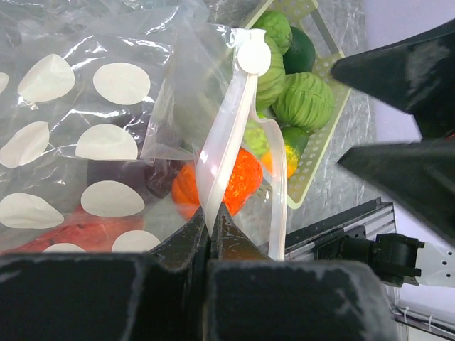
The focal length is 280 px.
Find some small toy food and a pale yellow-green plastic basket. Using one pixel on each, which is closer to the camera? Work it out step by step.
Small toy food: at (306, 104), depth ≈ 39.5 cm
Pale yellow-green plastic basket: at (296, 10), depth ≈ 44.3 cm
Comparison: 39.5 < 44.3
Closer to the camera: small toy food
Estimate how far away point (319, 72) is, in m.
0.503
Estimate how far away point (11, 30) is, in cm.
25.6
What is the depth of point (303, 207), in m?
0.517
